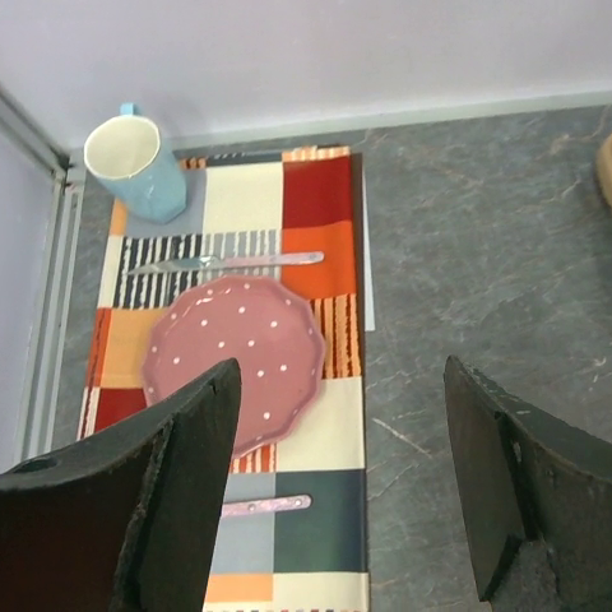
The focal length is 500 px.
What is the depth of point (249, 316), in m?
0.55
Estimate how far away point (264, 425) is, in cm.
51.1
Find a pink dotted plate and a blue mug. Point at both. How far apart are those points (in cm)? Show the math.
Pink dotted plate: pixel (247, 319), depth ≈ 55.1 cm
Blue mug: pixel (126, 153), depth ≈ 53.7 cm
Difference in the image plane ≈ 22.1 cm
Depth difference = 55.1 - 53.7 = 1.4 cm
Total distance = √(difference in the image plane² + depth difference²) = √(22.1² + 1.4²) = 22.1 cm
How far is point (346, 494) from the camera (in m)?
0.49
